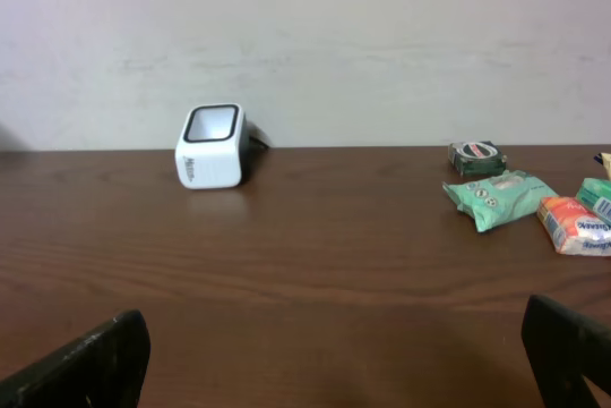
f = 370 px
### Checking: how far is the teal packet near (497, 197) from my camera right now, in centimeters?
approximately 39.6 cm

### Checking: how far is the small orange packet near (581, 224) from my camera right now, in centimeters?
approximately 34.9 cm

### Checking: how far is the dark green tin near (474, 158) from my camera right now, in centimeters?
approximately 49.9 cm

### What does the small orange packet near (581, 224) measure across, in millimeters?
approximately 49 mm

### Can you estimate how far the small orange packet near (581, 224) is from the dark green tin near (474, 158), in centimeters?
approximately 17.6 cm

